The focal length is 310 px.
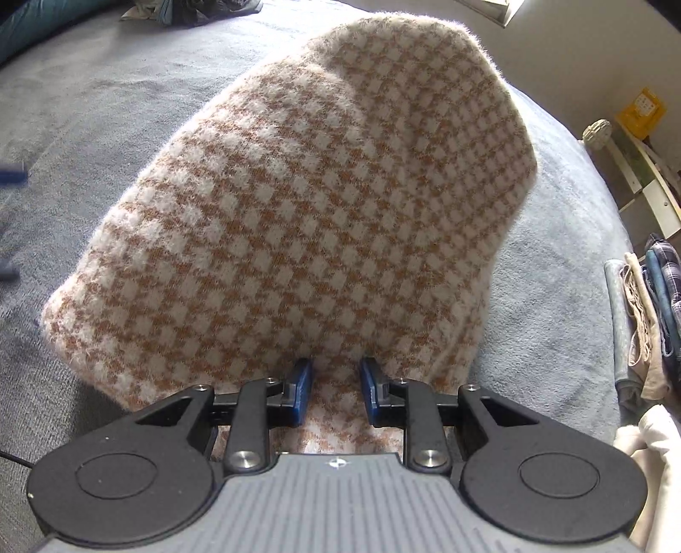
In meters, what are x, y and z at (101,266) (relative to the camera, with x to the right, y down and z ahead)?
(-0.098, -0.010, 0.106)

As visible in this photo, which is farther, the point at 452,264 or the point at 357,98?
the point at 452,264

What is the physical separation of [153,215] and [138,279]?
26 mm

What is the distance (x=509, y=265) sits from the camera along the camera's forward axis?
0.291m

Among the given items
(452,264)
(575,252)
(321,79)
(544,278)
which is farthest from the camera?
(575,252)

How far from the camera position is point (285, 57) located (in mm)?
128

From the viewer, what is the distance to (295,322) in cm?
14.3

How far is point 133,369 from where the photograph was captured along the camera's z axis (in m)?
0.114

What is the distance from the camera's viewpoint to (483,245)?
0.561ft

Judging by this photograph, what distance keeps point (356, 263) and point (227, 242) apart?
5.5 centimetres

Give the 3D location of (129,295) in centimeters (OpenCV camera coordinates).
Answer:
(-8.7, 0.1, 11.1)

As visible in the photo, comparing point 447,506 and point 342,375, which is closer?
point 447,506

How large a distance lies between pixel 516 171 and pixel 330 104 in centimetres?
11.6

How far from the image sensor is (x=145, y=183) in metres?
0.109

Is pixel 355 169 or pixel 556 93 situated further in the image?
pixel 556 93

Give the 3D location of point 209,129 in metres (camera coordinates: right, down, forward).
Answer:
(-0.054, -0.068, 0.113)

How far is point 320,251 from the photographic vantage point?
13.6cm

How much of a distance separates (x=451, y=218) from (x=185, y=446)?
0.529 feet

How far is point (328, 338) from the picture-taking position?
0.148m

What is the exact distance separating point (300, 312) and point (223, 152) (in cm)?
7.8

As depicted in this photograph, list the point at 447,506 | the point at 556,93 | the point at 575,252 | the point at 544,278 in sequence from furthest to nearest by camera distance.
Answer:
the point at 556,93 → the point at 575,252 → the point at 544,278 → the point at 447,506

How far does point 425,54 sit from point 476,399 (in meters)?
0.169

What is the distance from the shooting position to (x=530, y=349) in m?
0.253
